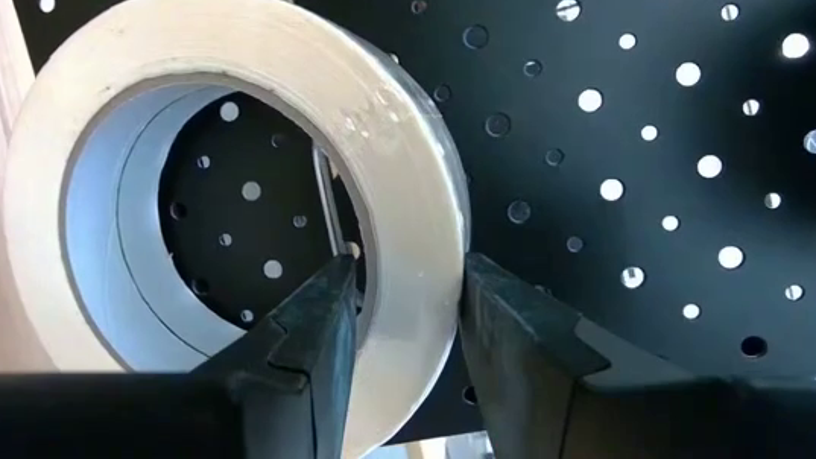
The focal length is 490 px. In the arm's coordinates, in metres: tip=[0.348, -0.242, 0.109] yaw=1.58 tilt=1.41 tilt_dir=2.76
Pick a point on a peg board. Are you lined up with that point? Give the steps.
Peg board: pixel (657, 94)
Going straight down, the gripper lands at: (137, 332)
Offset right in the picture ≈ 0.012 m
Offset up in the picture ≈ 0.046 m
Picture right, in the arm's axes = (cos(yaw), sin(yaw)) = (cos(1.58), sin(1.58)) = (-0.009, 1.000)
Picture up, in the arm's axes = (-sin(yaw), cos(yaw)) = (-1.000, -0.009)
Move = offset right · picture right + offset up · picture up = 0.012 · (-0.009, 1.000) + 0.046 · (-1.000, -0.009) = (-0.046, 0.012) m
New position = tip + move = (0.348, -0.242) + (-0.046, 0.012) = (0.302, -0.230) m
Distance to move = √((-0.046)² + 0.012²) = 0.048 m
Lined up (within 0.02 m)? 0.048 ≥ 0.02, so no
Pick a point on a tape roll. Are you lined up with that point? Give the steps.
Tape roll: pixel (239, 208)
Going straight down, the gripper lands at: (137, 332)
Offset right in the picture ≈ 0.005 m
Offset up in the picture ≈ 0.042 m
Picture right, in the arm's axes = (cos(yaw), sin(yaw)) = (cos(1.58), sin(1.58)) = (-0.009, 1.000)
Picture up, in the arm's axes = (-sin(yaw), cos(yaw)) = (-1.000, -0.009)
Move = offset right · picture right + offset up · picture up = 0.005 · (-0.009, 1.000) + 0.042 · (-1.000, -0.009) = (-0.042, 0.005) m
New position = tip + move = (0.348, -0.242) + (-0.042, 0.005) = (0.306, -0.237) m
Distance to move = √((-0.042)² + 0.005²) = 0.042 m
Lined up (within 0.02 m)? 0.042 ≥ 0.02, so no
